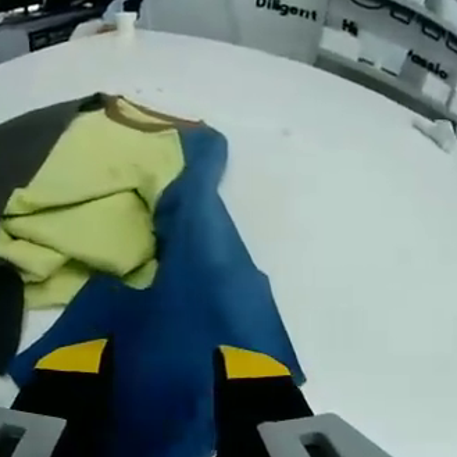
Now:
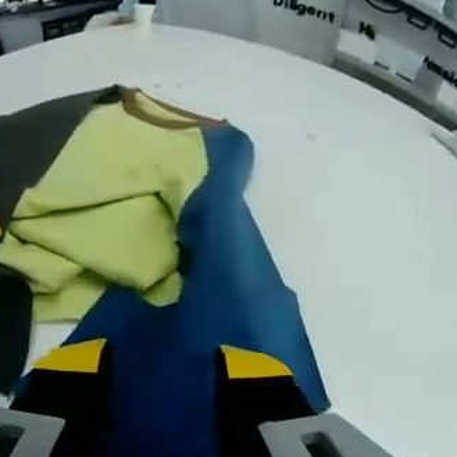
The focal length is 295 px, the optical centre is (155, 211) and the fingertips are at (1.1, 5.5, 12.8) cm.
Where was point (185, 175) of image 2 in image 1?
[161, 173]
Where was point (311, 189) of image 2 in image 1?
[286, 182]
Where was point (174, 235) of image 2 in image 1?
[151, 226]
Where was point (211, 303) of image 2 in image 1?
[186, 286]
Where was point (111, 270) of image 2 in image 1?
[95, 259]
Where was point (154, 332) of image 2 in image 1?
[137, 314]
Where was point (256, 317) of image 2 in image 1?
[229, 298]
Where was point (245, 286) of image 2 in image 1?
[217, 271]
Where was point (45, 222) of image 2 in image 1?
[34, 219]
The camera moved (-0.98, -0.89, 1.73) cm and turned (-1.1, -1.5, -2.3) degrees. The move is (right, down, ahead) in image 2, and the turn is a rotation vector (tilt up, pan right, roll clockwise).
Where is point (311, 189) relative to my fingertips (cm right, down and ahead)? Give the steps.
In image 1: (286, 182)
Lens distortion: too large to triangulate
Estimated depth ~ 25.2 cm
Right of the camera ~ 14.8 cm
Down from the camera ~ -2.1 cm
From the fingertips = (right, down, depth) - fingertips = (14.8, -2.1, 25.2) - (1.1, 5.5, 12.8) = (13.7, -7.6, 12.4) cm
Between the fingers? no
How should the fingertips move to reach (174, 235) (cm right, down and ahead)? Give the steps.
In image 1: (151, 226)
Lens distortion: small
Without the rotation = (151, 226) rotated by (1.1, 1.5, 2.3) degrees = (158, 220)
Shift in x = 158 - 174 = -16 px
Pixels from centre = 158 - 155 = 3 px
Depth = (focal length * move right - pixels from centre * move ahead) / shift = (295 * (-0.98) - 3 * 1.73) / (-16) = (-289.1 - 5.19) / (-16) = -294.29 / (-16) = 18.4 cm
Right of the camera = (x - centre x) * depth / focal length = (174 - 155) * 18.4 / 295 = 1.2 cm
Down from the camera = (y - centre y) * depth / focal length = (235 - 211) * 18.4 / 295 = 1.5 cm
From the fingertips = (right, down, depth) - fingertips = (1.2, 1.5, 18.4) - (1.1, 5.5, 12.8) = (0.1, -4.0, 5.6) cm
Between the fingers? no
